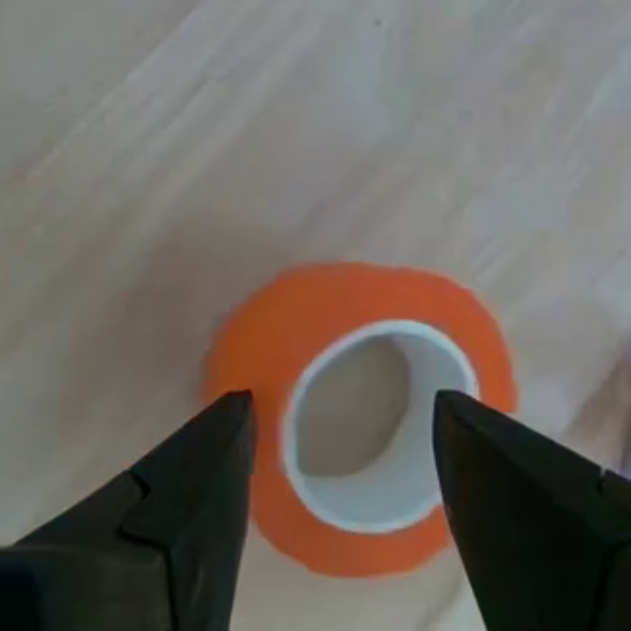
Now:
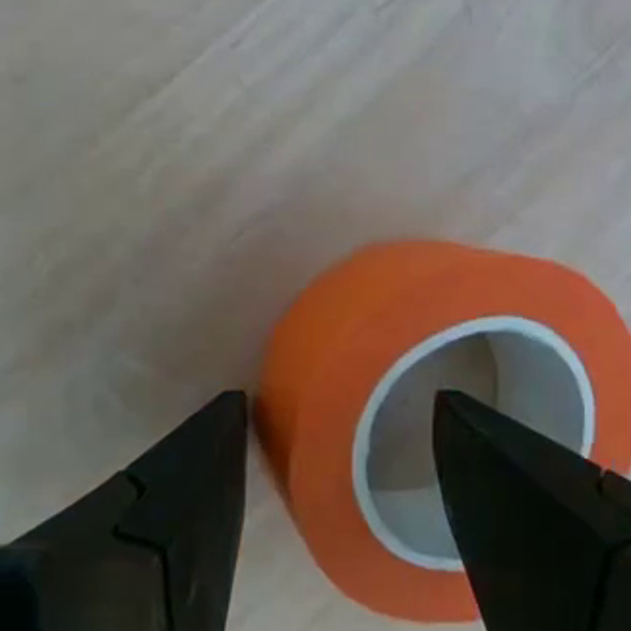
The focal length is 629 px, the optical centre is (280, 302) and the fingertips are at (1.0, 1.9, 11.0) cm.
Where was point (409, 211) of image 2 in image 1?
[278, 235]
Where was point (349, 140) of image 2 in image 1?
[219, 180]
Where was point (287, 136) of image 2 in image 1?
[167, 179]
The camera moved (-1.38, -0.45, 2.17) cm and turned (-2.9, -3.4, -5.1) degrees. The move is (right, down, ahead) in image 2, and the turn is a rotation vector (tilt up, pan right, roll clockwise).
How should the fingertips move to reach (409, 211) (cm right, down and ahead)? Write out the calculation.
In image 1: (278, 235)
Lens distortion: small
With the camera's turn undone = (278, 235) rotated by (2.9, 3.4, 5.1) degrees = (323, 204)
Shift in x = 323 − 409 = -86 px
Pixels from centre = 323 − 280 = 43 px
Depth = (focal length × move right − pixels from centre × move ahead) ÷ shift = (629 × (-1.38) − 43 × 2.17) ÷ (-86) = (-868.02 − 93.31) ÷ (-86) = -961.33 ÷ (-86) = 11.2 cm
Right of the camera = (x − centre x) × depth ÷ focal length = (409 − 280) × 11.2 ÷ 629 = 2.3 cm
Down from the camera = (y − centre y) × depth ÷ focal length = (211 − 302) × 11.2 ÷ 629 = -1.6 cm
From the fingertips = (right, down, depth) − fingertips = (2.3, -1.6, 11.2) − (1.0, 1.9, 11.0) = (1.3, -3.5, 0.2) cm
If I closed now, would that point be between the fingertips? no
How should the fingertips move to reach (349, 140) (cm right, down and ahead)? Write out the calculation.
In image 1: (219, 180)
Lens distortion: small
With the camera's turn undone = (219, 180) rotated by (2.9, 3.4, 5.1) degrees = (269, 144)
Shift in x = 269 − 349 = -80 px
Pixels from centre = 269 − 280 = -11 px
Depth = (focal length × move right − pixels from centre × move ahead) ÷ shift = (629 × (-1.38) − (-11) × 2.17) ÷ (-80) = (-868.02 − (-23.87)) ÷ (-80) = -844.15 ÷ (-80) = 10.6 cm
Right of the camera = (x − centre x) × depth ÷ focal length = (349 − 280) × 10.6 ÷ 629 = 1.2 cm
Down from the camera = (y − centre y) × depth ÷ focal length = (140 − 302) × 10.6 ÷ 629 = -2.7 cm
From the fingertips = (right, down, depth) − fingertips = (1.2, -2.7, 10.6) − (1.0, 1.9, 11.0) = (0.2, -4.6, -0.4) cm
If I closed now, would that point be between the fingertips? no
